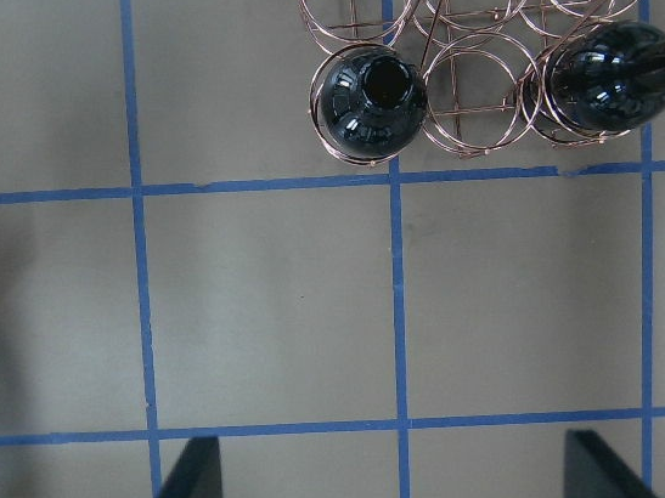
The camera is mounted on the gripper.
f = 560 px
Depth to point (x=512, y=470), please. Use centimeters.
55.1
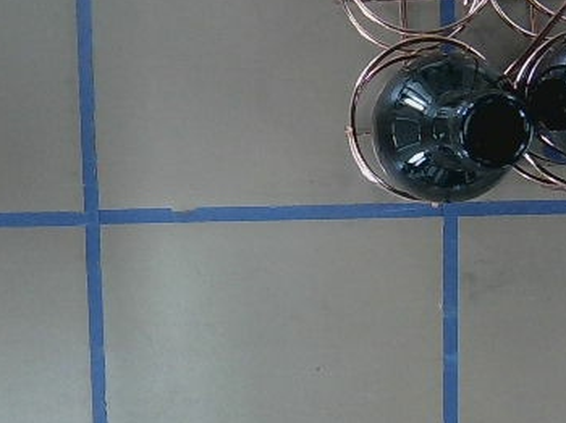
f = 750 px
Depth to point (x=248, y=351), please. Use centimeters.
51.9
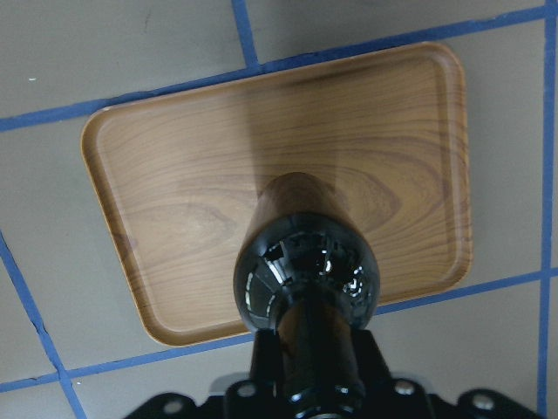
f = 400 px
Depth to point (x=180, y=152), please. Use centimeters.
33.2
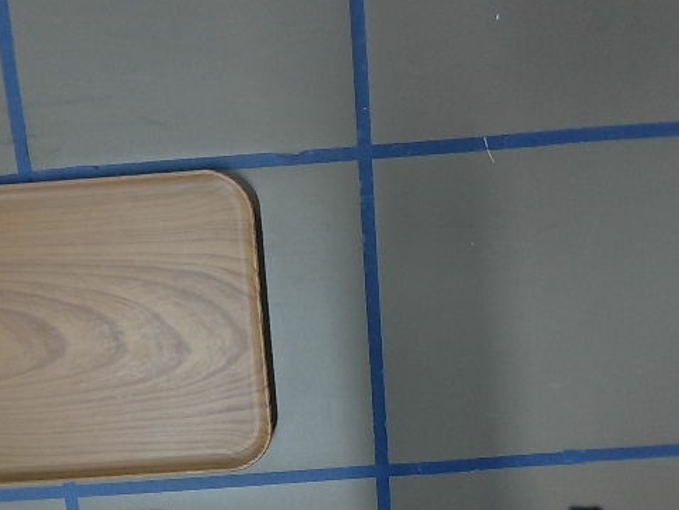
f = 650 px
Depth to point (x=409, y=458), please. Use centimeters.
49.8
